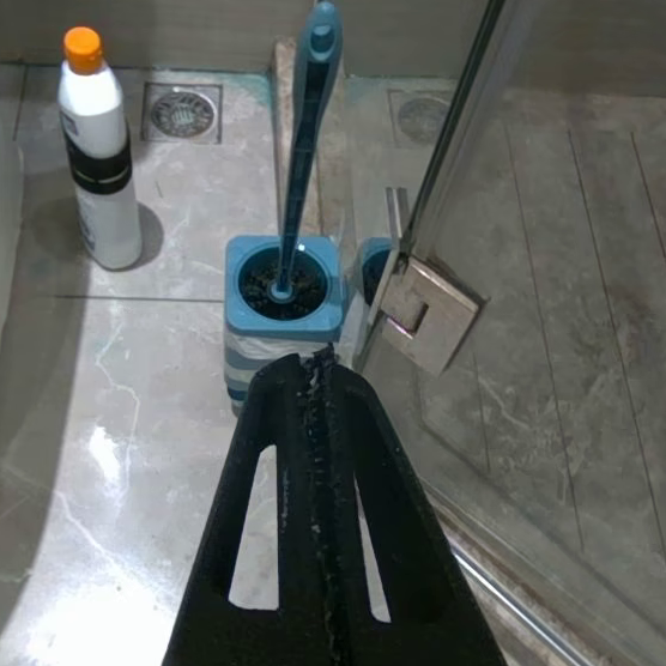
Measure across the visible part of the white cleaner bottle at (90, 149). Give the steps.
Physical size ≈ 5.5 cm
Endpoints: (68, 153), (128, 143)
Apparent size = √((128 - 68)² + (153 - 143)²) = 61 px
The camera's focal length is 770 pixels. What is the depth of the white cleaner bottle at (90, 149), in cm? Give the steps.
Depth = focal length · physical size / apparent size = 770 · 5.5 / 61 = 69.4 cm
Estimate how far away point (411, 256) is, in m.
0.465
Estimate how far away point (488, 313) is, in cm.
45.7
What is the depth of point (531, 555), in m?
0.631
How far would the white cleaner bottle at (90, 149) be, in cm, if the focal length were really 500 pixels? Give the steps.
Depth = focal length · physical size / apparent size = 500 · 5.5 / 61 = 45.1 cm
